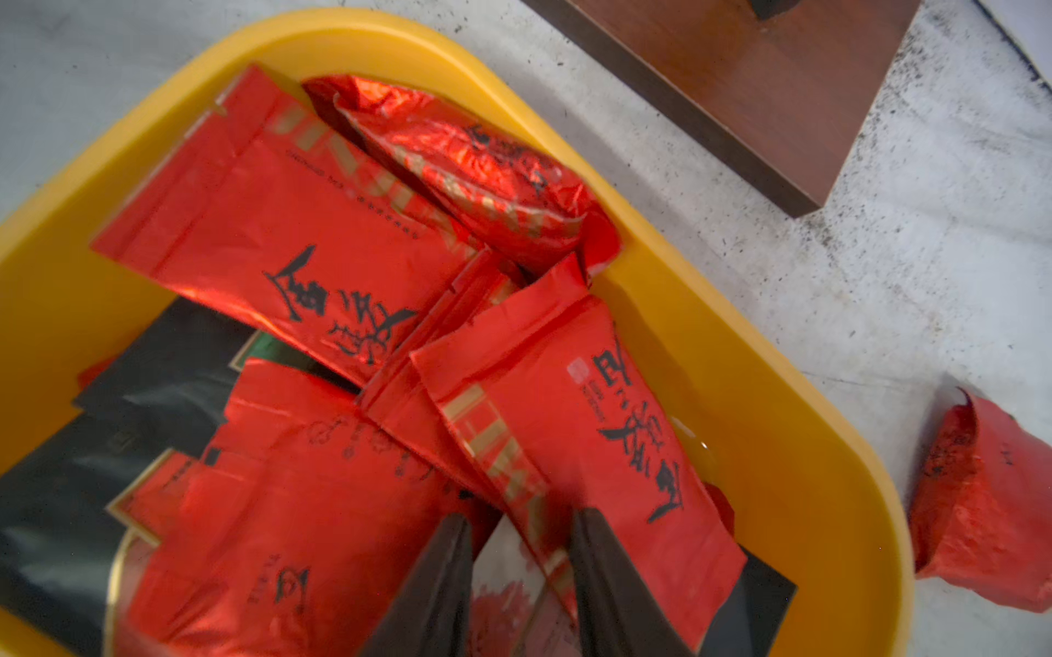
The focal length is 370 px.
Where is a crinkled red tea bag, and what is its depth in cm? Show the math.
Position in the image: (268, 222)
Edges: (231, 315), (359, 150)
Size in the image = sqrt((359 - 231)^2 + (315 - 150)^2) = 209 px
Real size: about 5.1 cm
Distance = focal length * real size / size in the image = 370 * 5.1 / 209 = 9.0 cm
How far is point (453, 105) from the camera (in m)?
0.104
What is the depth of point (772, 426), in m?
0.130
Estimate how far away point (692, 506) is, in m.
0.106
